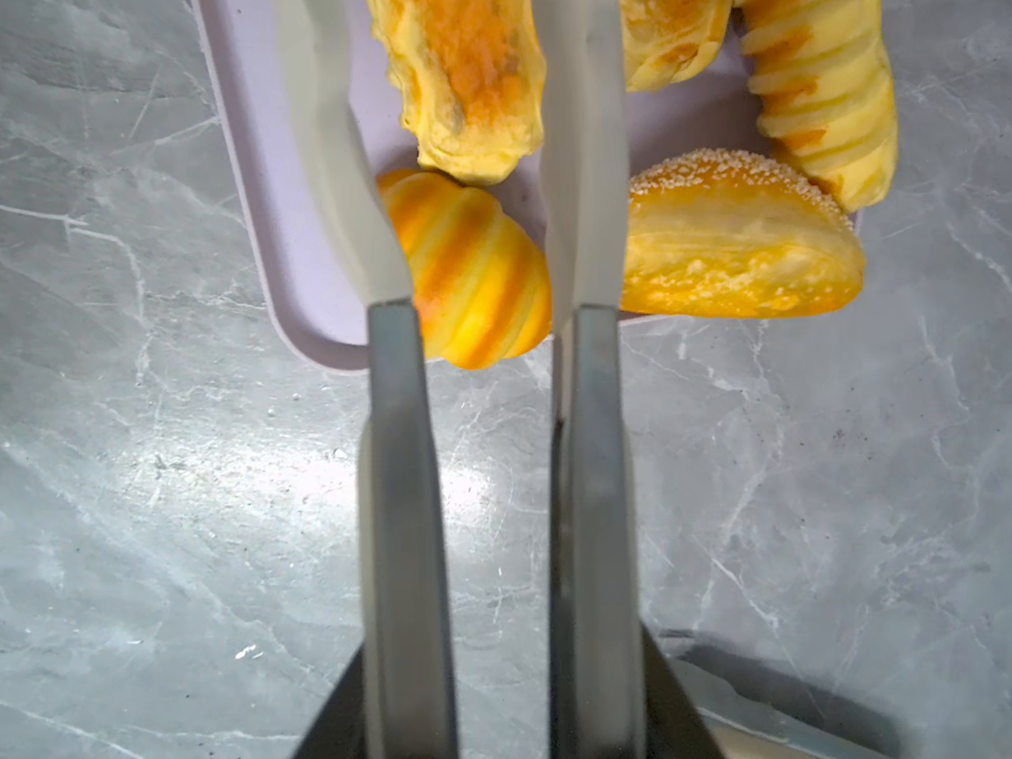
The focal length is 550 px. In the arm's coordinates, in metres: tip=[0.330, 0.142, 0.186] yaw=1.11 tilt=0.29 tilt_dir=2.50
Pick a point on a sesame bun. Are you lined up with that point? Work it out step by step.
Sesame bun: at (737, 252)
Spot straight below the gripper: (478, 363)
Offset right in the picture ≈ 0.091 m
Offset up in the picture ≈ 0.053 m
Picture right, in the arm's axes = (cos(yaw), sin(yaw)) = (cos(1.11), sin(1.11)) = (0.445, 0.896)
Picture up, in the arm's axes = (-sin(yaw), cos(yaw)) = (-0.896, 0.445)
Move = offset right · picture right + offset up · picture up = 0.091 · (0.445, 0.896) + 0.053 · (-0.896, 0.445) = (-0.007, 0.105) m
Target = tip + move = (0.330, 0.142) + (-0.007, 0.105) = (0.323, 0.247) m
Length of the move = √((-0.007)² + 0.105²) = 0.105 m
Lined up (within 0.02 m)? 0.105 ≥ 0.02, so no
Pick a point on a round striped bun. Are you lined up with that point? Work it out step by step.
Round striped bun: at (473, 289)
Spot straight below the gripper: (478, 363)
Offset right in the picture ≈ -0.002 m
Offset up in the picture ≈ 0.040 m
Picture right, in the arm's axes = (cos(yaw), sin(yaw)) = (cos(1.11), sin(1.11)) = (0.445, 0.896)
Picture up, in the arm's axes = (-sin(yaw), cos(yaw)) = (-0.896, 0.445)
Move = offset right · picture right + offset up · picture up = -0.002 · (0.445, 0.896) + 0.040 · (-0.896, 0.445) = (-0.037, 0.016) m
Target = tip + move = (0.330, 0.142) + (-0.037, 0.016) = (0.293, 0.158) m
Length of the move = √((-0.037)² + 0.016²) = 0.040 m
Lined up (within 0.02 m)? 0.040 ≥ 0.02, so no
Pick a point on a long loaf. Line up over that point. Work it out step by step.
Long loaf: at (449, 13)
Spot straight below the gripper: (478, 363)
Offset right in the picture ≈ -0.011 m
Offset up in the picture ≈ 0.127 m
Picture right, in the arm's axes = (cos(yaw), sin(yaw)) = (cos(1.11), sin(1.11)) = (0.445, 0.896)
Picture up, in the arm's axes = (-sin(yaw), cos(yaw)) = (-0.896, 0.445)
Move = offset right · picture right + offset up · picture up = -0.011 · (0.445, 0.896) + 0.127 · (-0.896, 0.445) = (-0.119, 0.047) m
Target = tip + move = (0.330, 0.142) + (-0.119, 0.047) = (0.211, 0.189) m
Length of the move = √((-0.119)² + 0.047²) = 0.128 m
Lined up already (within 0.02 m)? 0.128 ≥ 0.02, so no
